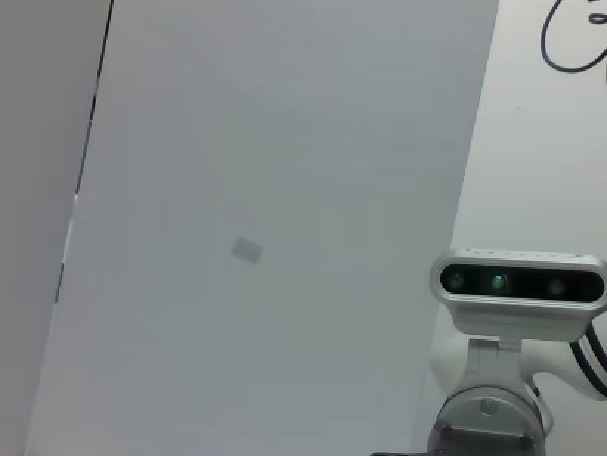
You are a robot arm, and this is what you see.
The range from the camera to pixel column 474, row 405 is 0.473 metres.
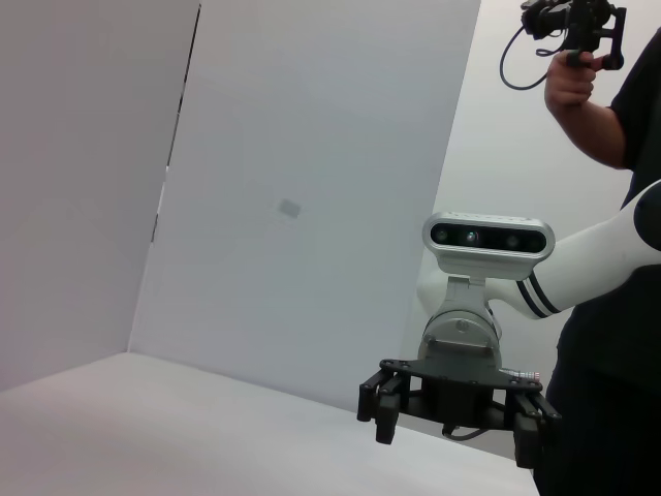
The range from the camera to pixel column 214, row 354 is 0.958 metres.
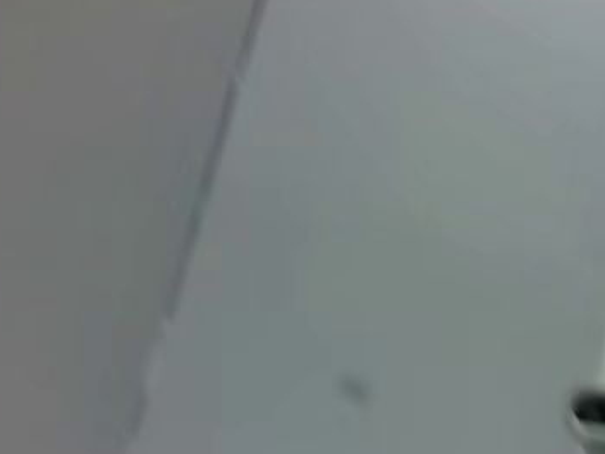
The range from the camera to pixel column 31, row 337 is 0.822 metres.
